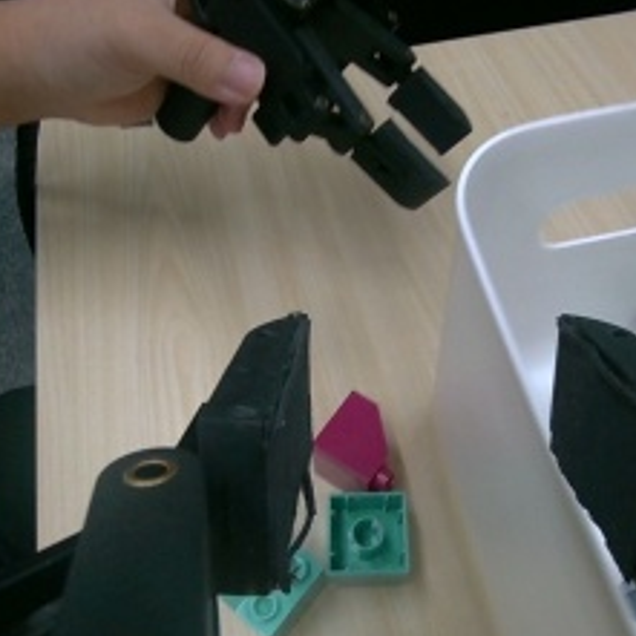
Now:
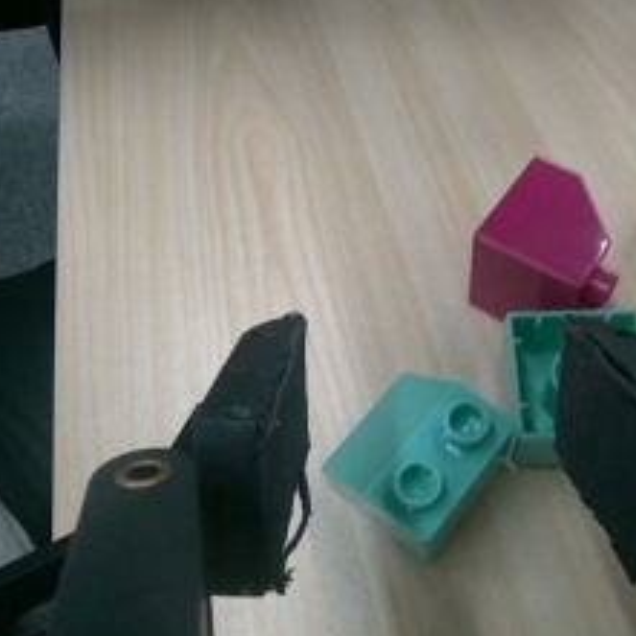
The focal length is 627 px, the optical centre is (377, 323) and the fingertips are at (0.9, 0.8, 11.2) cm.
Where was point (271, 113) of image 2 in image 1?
[192, 318]
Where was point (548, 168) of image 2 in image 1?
[360, 398]
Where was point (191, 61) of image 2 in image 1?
[135, 270]
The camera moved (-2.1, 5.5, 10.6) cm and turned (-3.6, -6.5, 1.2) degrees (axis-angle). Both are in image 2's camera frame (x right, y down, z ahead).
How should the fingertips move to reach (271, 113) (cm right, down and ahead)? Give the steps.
In image 1: (192, 318)
Lens distortion: small
Without the rotation = (192, 318) rotated by (3.6, 6.5, -1.2) degrees = (266, 282)
Parallax in y = 282 − 113 = 169 px
Pixels from centre = 282 − 323 = -41 px
Depth = (focal length × move down − pixels from centre × move ahead) / parallax = (627 × 5.5 − (-41) × 10.6) / 169 = (3448.5 − (-434.6)) / 169 = 3883.1 / 169 = 23.0 cm
Right of the camera = (x − centre x) × depth / focal length = (271 − 377) × 23.0 / 627 = -3.9 cm
Down from the camera = (y − centre y) × depth / focal length = (113 − 323) × 23.0 / 627 = -7.7 cm
Offset = (right, down, depth) − fingertips = (-3.9, -7.7, 23.0) − (0.9, 0.8, 11.2) = (-4.8, -8.5, 11.8) cm
Would the fingertips close on that exact spot? no
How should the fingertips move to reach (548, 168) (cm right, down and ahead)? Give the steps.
In image 1: (360, 398)
Lens distortion: small
Without the rotation = (360, 398) rotated by (3.6, 6.5, -1.2) degrees = (432, 358)
Parallax in y = 358 − 168 = 190 px
Pixels from centre = 358 − 323 = 35 px
Depth = (focal length × move down − pixels from centre × move ahead) / parallax = (627 × 5.5 − 35 × 10.6) / 190 = (3448.5 − 371) / 190 = 3077.5 / 190 = 16.2 cm
Right of the camera = (x − centre x) × depth / focal length = (548 − 377) × 16.2 / 627 = 4.4 cm
Down from the camera = (y − centre y) × depth / focal length = (168 − 323) × 16.2 / 627 = -4.0 cm
Offset = (right, down, depth) − fingertips = (4.4, -4.0, 16.2) − (0.9, 0.8, 11.2) = (3.5, -4.8, 5.0) cm
Would the fingertips close on that exact spot? no
